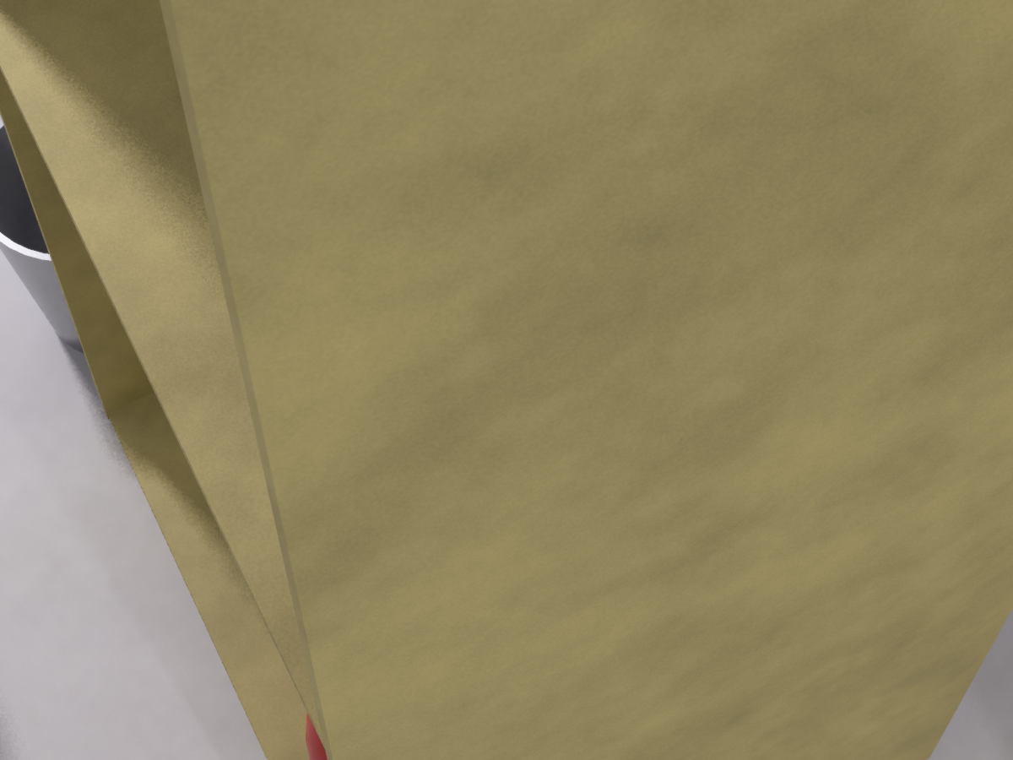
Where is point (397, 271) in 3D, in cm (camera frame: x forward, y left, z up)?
(36.2, 1.9, 1.8)

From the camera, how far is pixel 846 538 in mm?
599

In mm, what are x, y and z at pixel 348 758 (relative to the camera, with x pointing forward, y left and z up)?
(555, 41, -99)

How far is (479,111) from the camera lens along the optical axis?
333mm

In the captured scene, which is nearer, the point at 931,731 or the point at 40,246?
the point at 931,731

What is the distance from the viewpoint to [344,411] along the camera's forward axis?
1.297ft

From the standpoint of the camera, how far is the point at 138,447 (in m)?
0.960

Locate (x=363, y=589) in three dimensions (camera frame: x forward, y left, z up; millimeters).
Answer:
(468, 31, -46)

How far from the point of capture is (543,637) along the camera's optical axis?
0.548 metres

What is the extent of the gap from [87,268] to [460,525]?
1.449 ft

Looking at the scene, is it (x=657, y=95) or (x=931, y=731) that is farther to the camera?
(x=931, y=731)

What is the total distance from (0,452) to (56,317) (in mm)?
67

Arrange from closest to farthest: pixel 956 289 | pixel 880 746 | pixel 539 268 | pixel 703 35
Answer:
pixel 703 35 < pixel 539 268 < pixel 956 289 < pixel 880 746

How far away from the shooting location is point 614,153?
364mm

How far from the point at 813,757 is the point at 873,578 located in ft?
0.576

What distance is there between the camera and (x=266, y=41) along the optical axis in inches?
11.59

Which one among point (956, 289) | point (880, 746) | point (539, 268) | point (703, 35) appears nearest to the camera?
point (703, 35)

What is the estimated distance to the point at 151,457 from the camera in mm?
958

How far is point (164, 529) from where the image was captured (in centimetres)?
94.1

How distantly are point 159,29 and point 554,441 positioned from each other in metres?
0.282

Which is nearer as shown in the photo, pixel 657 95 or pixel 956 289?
pixel 657 95

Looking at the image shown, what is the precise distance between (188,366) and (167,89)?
99 mm

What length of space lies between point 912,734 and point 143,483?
0.353 metres
